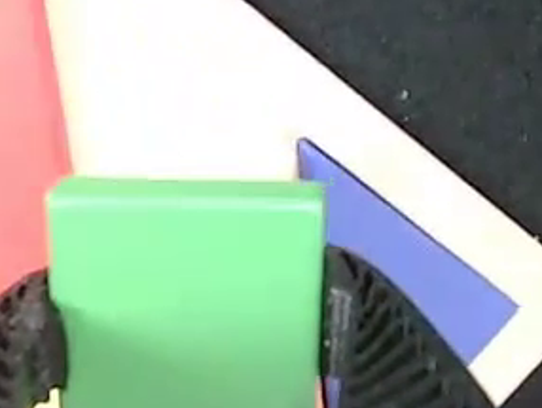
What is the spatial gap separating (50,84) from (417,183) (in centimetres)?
6.6

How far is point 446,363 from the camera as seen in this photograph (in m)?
0.108

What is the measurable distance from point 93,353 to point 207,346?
0.054 feet

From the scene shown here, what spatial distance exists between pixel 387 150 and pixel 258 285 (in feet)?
0.149

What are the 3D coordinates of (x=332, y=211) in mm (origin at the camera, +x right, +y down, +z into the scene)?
(11, 1, 153)

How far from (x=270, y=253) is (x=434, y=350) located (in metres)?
0.024

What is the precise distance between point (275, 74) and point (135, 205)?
43mm

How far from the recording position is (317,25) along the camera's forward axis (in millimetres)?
146

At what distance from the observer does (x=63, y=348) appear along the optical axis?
121mm

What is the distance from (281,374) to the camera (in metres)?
0.122

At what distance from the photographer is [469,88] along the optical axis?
6.00 inches

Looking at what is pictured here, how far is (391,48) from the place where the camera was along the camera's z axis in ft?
0.489

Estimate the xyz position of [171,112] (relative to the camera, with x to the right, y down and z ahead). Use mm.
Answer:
(-17, -16, 146)

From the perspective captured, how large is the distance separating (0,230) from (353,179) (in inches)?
2.44

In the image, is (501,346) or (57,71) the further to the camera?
(501,346)

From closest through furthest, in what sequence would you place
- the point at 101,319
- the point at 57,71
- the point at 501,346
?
the point at 101,319 < the point at 57,71 < the point at 501,346

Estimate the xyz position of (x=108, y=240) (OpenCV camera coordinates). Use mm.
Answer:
(-22, 5, 117)

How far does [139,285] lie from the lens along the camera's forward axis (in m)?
0.119

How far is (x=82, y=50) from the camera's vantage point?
0.463ft

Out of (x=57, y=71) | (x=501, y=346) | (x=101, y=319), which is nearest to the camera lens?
(x=101, y=319)

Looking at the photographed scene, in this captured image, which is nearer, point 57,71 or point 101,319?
point 101,319

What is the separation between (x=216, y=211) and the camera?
11.5cm
